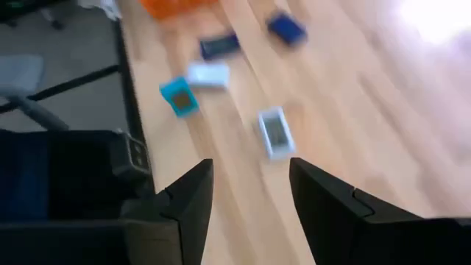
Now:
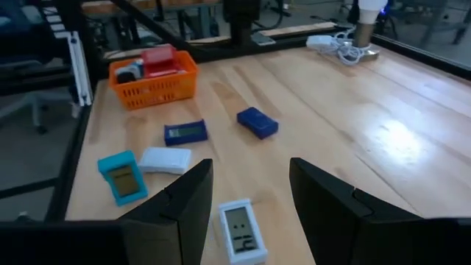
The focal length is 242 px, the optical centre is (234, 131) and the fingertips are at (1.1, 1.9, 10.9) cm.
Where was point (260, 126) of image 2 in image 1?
[290, 37]
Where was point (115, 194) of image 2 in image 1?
[175, 111]
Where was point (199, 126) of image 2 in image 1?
[231, 40]
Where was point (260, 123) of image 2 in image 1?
[290, 33]
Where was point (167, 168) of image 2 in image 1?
[211, 84]
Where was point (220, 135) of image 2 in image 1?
[252, 47]
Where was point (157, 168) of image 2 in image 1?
[203, 86]
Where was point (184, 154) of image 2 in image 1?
[223, 70]
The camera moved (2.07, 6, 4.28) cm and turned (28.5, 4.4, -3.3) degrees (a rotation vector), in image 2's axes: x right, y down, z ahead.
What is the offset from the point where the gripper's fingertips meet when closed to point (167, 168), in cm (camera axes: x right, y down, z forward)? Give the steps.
Match in image 1: (211, 84)
Lens distortion: small
Without the rotation = (211, 84) rotated by (-28.5, -4.4, 3.3) degrees = (190, 206)
Disparity in y = 206 - 168 = 38 px
Pixels from centre = 206 - 131 = 75 px
Depth = (focal length * move down - pixels from centre * move ahead) / disparity = (242 * 6 - 75 * 4.28) / 38 = (1452 - 321) / 38 = 1131 / 38 = 29.8 cm
Right of the camera = (x - centre x) * depth / focal length = (167 - 234) * 29.8 / 242 = -8.3 cm
Down from the camera = (y - centre y) * depth / focal length = (168 - 131) * 29.8 / 242 = 4.6 cm
Offset = (right, down, depth) - fingertips = (-8.3, 4.6, 29.8) - (1.1, 1.9, 10.9) = (-9.4, 2.7, 18.9) cm
Is that point where the fingertips would close? no
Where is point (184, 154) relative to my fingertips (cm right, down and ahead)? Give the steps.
Match in image 1: (223, 70)
Lens distortion: small
Without the rotation = (223, 70) rotated by (-28.5, -4.4, 3.3) degrees = (204, 192)
Disparity in y = 192 - 154 = 38 px
Pixels from centre = 192 - 131 = 61 px
Depth = (focal length * move down - pixels from centre * move ahead) / disparity = (242 * 6 - 61 * 4.28) / 38 = (1452 - 261.08) / 38 = 1190.92 / 38 = 31.3 cm
Right of the camera = (x - centre x) * depth / focal length = (184 - 234) * 31.3 / 242 = -6.5 cm
Down from the camera = (y - centre y) * depth / focal length = (154 - 131) * 31.3 / 242 = 3.0 cm
Offset = (right, down, depth) - fingertips = (-6.5, 3.0, 31.3) - (1.1, 1.9, 10.9) = (-7.6, 1.1, 20.4) cm
Is that point where the fingertips would close? no
